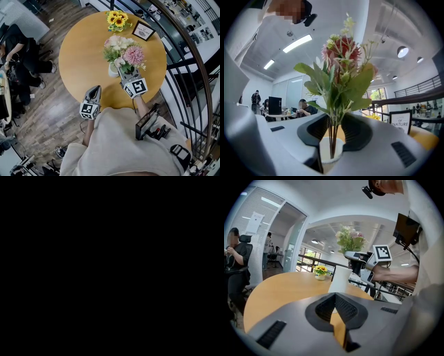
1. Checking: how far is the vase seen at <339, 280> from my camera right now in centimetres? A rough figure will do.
Somewhere near 21 centimetres.
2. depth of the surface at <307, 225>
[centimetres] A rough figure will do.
125 centimetres.
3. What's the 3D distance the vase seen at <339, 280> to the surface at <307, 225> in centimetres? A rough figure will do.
Approximately 194 centimetres.
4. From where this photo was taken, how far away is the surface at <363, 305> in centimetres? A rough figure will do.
The surface at <363, 305> sits about 6 centimetres away.
